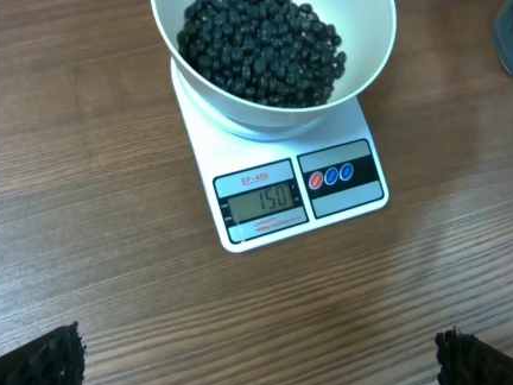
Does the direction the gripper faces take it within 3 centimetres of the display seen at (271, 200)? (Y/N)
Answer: N
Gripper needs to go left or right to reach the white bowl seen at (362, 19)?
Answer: right
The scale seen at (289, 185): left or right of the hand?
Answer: right
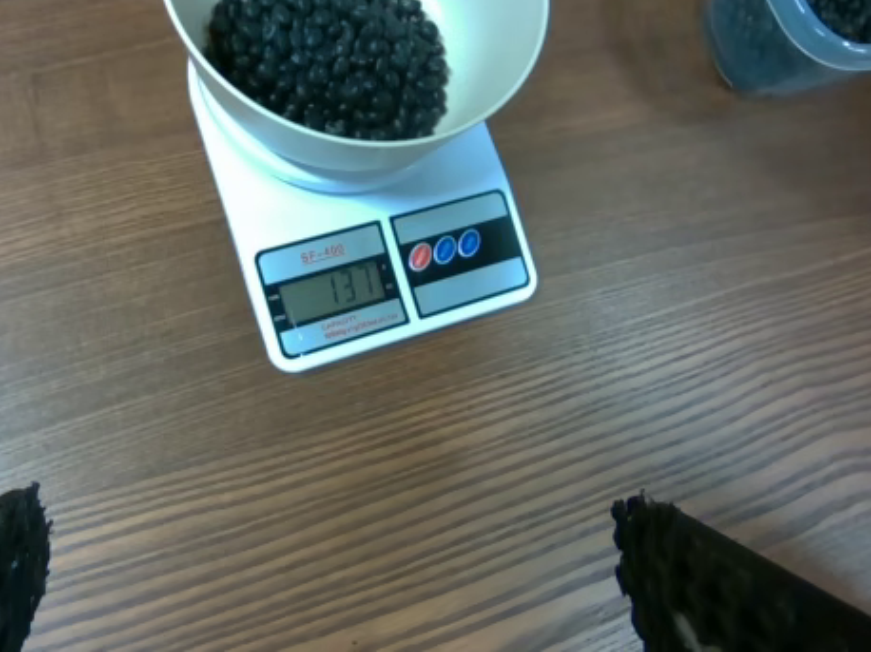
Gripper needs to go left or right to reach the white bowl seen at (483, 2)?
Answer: right
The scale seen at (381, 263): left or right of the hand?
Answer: right
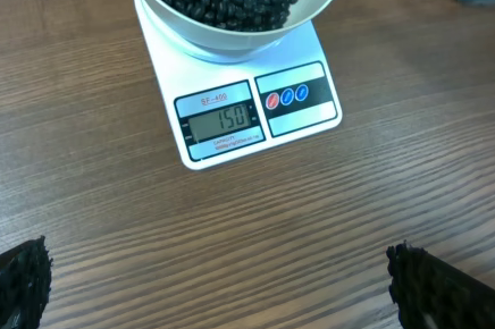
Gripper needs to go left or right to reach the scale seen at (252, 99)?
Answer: right
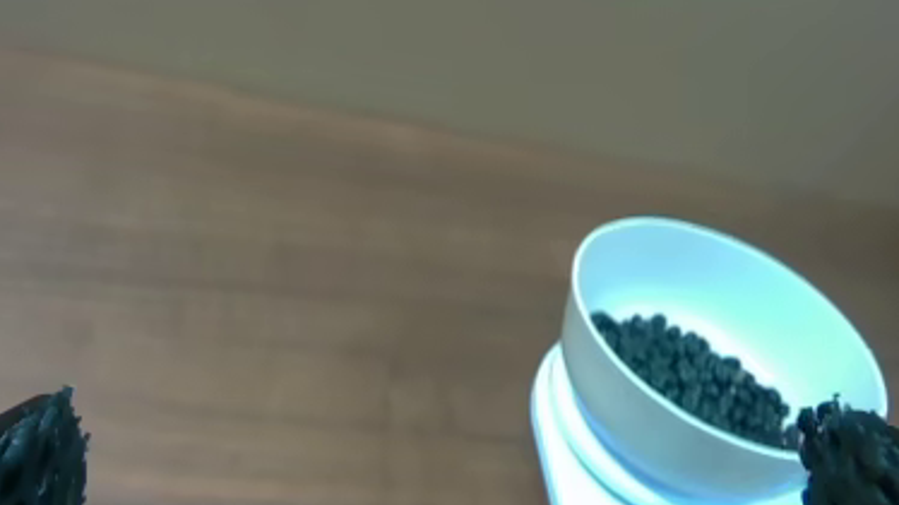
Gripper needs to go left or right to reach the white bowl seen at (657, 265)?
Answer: right
